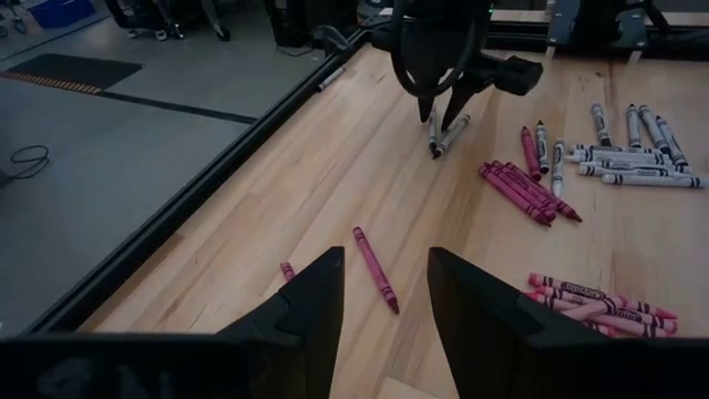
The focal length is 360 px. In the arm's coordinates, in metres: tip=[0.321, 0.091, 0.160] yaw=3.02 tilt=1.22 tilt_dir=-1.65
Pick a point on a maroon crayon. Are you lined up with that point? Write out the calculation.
Maroon crayon: at (550, 212)
Spot straight below the gripper: below the picture
Gap right in the picture ≈ 0.147 m
Gap up in the picture ≈ 0.167 m
Picture right, in the arm's axes = (cos(yaw), sin(yaw)) = (cos(3.02), sin(3.02)) = (-0.993, 0.121)
Picture up, in the arm's axes = (-sin(yaw), cos(yaw)) = (-0.121, -0.993)
Move = gap right × picture right + gap up × picture up = 0.147 × (-0.993, 0.121) + 0.167 × (-0.121, -0.993) = (-0.166, -0.148) m
New position = tip + move = (0.321, 0.091) + (-0.166, -0.148) = (0.155, -0.057) m
Distance to move = √((-0.166)² + (-0.148)²) = 0.222 m
Lined up (within 0.02 m)? 0.222 ≥ 0.02, so no
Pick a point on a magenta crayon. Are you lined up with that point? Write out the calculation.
Magenta crayon: at (370, 258)
Spot straight below the gripper: below the picture
Gap right in the picture ≈ -0.015 m
Gap up in the picture ≈ 0.132 m
Picture right, in the arm's axes = (cos(yaw), sin(yaw)) = (cos(3.02), sin(3.02)) = (-0.993, 0.121)
Picture up, in the arm's axes = (-sin(yaw), cos(yaw)) = (-0.121, -0.993)
Move = gap right × picture right + gap up × picture up = -0.015 × (-0.993, 0.121) + 0.132 × (-0.121, -0.993) = (-0.001, -0.133) m
New position = tip + move = (0.321, 0.091) + (-0.001, -0.133) = (0.320, -0.042) m
Distance to move = √((-0.001)² + (-0.133)²) = 0.133 m
Lined up (within 0.02 m)? 0.133 ≥ 0.02, so no
